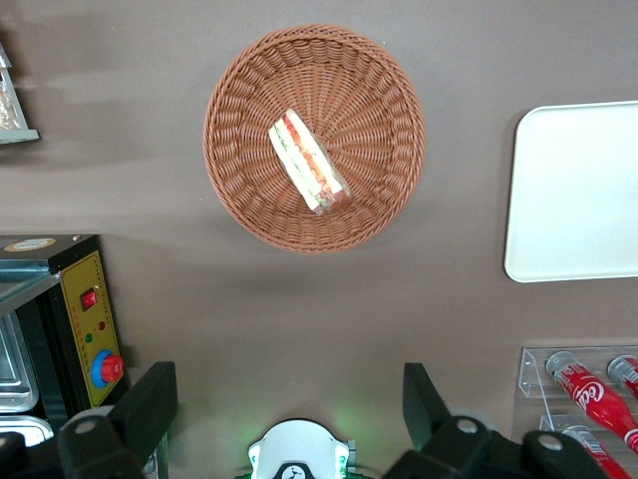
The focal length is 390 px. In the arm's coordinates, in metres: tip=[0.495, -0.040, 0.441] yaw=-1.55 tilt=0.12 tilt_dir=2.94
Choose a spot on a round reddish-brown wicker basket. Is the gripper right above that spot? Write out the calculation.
Round reddish-brown wicker basket: at (353, 95)
Spot straight below the gripper: (319, 198)
Offset right in the picture: about 0.048 m
Offset up in the picture: about 0.145 m
Picture right, in the arm's axes = (cos(yaw), sin(yaw)) = (cos(-1.55), sin(-1.55)) = (0.021, -1.000)
Picture up, in the arm's axes = (-sin(yaw), cos(yaw)) = (1.000, 0.021)
Move = offset right * picture right + offset up * picture up = 0.048 * (0.021, -1.000) + 0.145 * (1.000, 0.021) = (0.146, -0.045) m
Goal = tip + move = (0.495, -0.040) + (0.146, -0.045) = (0.641, -0.085) m
Length of the move = sqrt(0.146^2 + (-0.045)^2) = 0.153 m
Lined up (within 0.02 m)? 0.153 >= 0.02, so no
